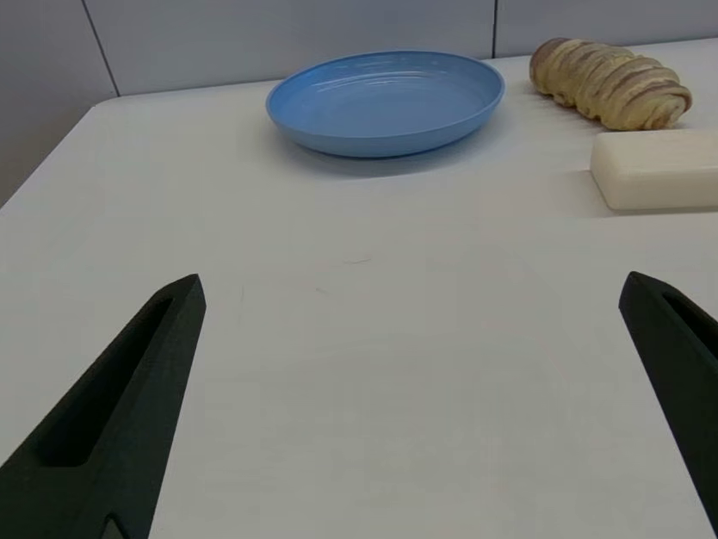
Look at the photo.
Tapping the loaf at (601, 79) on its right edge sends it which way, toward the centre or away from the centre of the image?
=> toward the centre
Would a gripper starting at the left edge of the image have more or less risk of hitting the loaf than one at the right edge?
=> less
